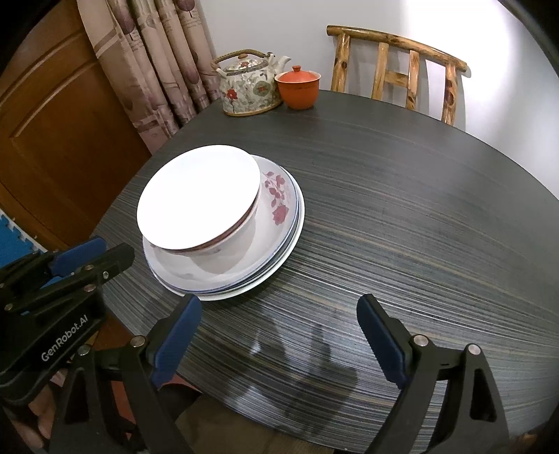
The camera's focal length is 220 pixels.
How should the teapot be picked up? Gently, by its top handle.
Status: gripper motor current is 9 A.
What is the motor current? 9 A
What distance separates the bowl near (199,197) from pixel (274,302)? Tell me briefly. Close to 118 millimeters.
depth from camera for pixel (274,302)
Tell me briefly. Its depth is about 201 millimeters.
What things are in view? A stack of dishes, a floral teapot, a small orange pot, a table, a wooden chair, a curtain and a black gripper.
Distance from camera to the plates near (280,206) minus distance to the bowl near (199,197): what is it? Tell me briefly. Roughly 57 millimeters.
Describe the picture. A black robot gripper is held over a dark wood-grain table with stacked dishes, a teapot and a small orange pot, with a wooden chair behind it.
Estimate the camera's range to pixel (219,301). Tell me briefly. Close to 207 millimeters.
